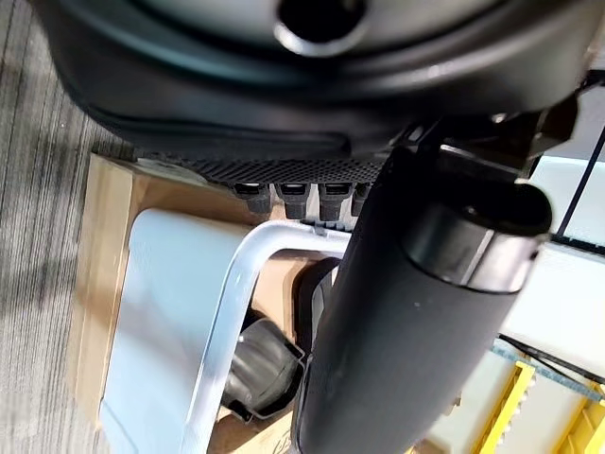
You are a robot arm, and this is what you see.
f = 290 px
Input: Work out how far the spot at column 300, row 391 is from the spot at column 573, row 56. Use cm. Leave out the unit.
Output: 10.5
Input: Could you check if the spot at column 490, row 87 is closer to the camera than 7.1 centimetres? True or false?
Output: True.
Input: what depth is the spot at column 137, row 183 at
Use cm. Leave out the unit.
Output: 48.2
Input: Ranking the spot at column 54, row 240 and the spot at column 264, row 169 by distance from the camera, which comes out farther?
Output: spot at column 54, row 240
